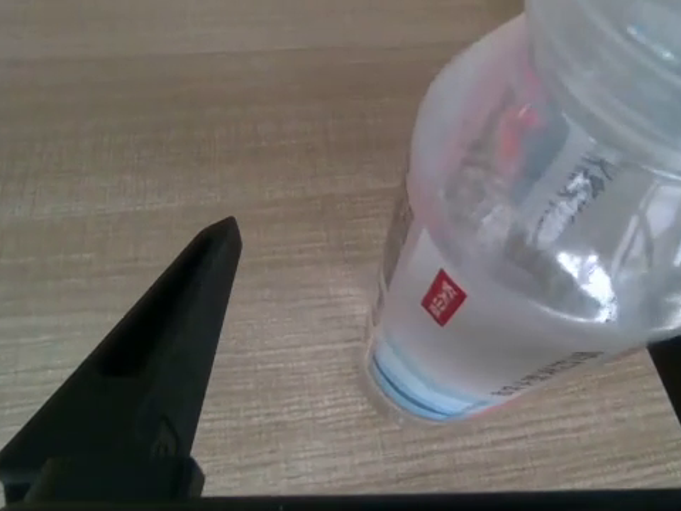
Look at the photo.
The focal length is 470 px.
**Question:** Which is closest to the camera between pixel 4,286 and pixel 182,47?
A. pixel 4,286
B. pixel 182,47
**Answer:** A

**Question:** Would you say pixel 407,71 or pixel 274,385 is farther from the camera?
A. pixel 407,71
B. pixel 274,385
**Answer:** A

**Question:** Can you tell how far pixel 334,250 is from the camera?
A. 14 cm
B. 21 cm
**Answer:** B

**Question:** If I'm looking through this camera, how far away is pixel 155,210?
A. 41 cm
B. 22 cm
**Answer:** B

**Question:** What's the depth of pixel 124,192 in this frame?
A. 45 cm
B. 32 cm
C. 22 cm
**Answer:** C

